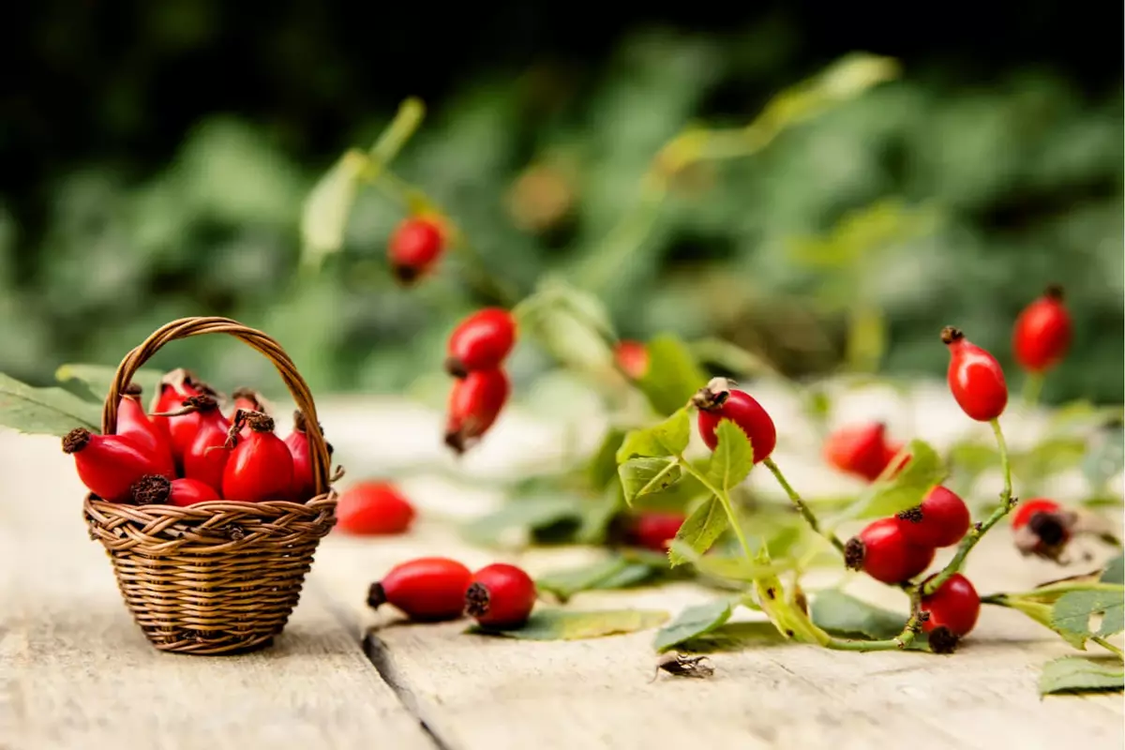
Along its longest axis, the cluster of rose hips @ 193,450 measures 2 inches.
Measured from the camera, the basket handle @ 246,337 is 13 inches away.
The real width of the wicker basket @ 215,540 is roughly 2 inches.
The vector from the basket handle @ 246,337 to the green stem @ 981,525 has a length of 6 inches.
